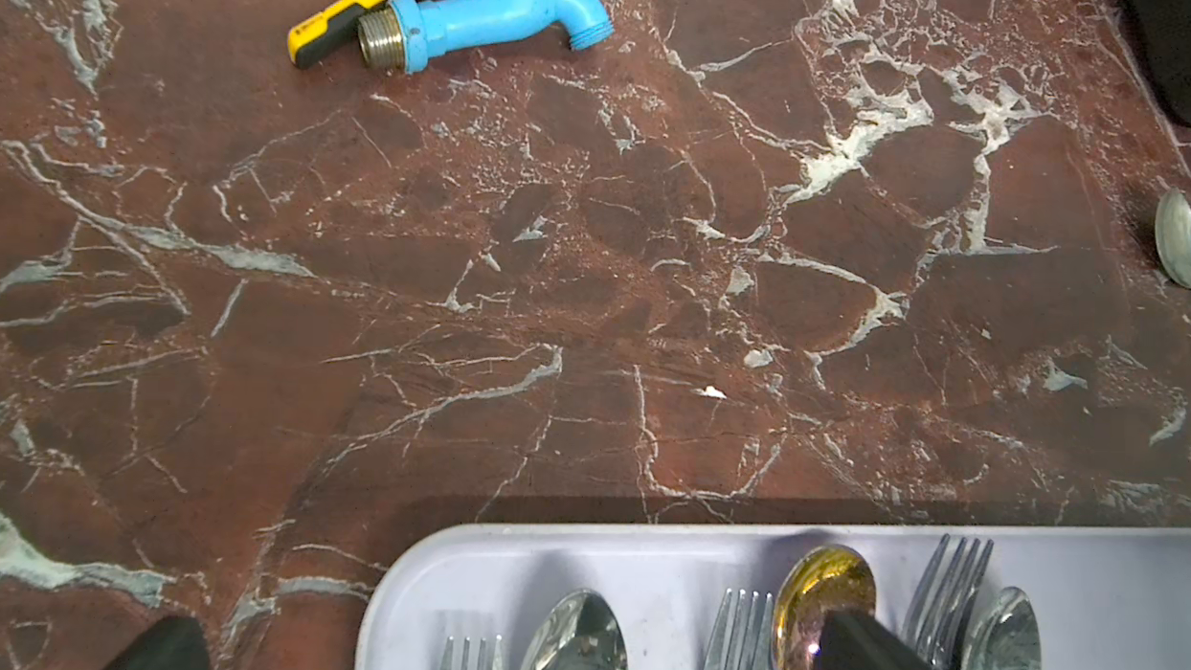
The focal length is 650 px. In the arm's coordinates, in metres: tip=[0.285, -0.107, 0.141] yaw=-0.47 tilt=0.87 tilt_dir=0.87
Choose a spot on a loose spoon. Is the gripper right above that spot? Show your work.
Loose spoon: at (1185, 250)
Going straight down, the gripper lands at: (411, 588)
Error right in the image ≈ 0.384 m
Error up in the image ≈ 0.141 m
Image right, in the arm's axes = (cos(yaw), sin(yaw)) = (cos(-0.47), sin(-0.47)) = (0.892, -0.453)
Image up, in the arm's axes = (-sin(yaw), cos(yaw)) = (0.453, 0.892)
Move = error right × image right + error up × image up = 0.384 × (0.892, -0.453) + 0.141 × (0.453, 0.892) = (0.406, -0.048) m
Target = tip + move = (0.285, -0.107) + (0.406, -0.048) = (0.691, -0.155) m
Length of the move = √(0.406² + (-0.048)²) = 0.409 m
Lined up (within 0.02 m)? 0.409 ≥ 0.02, so no
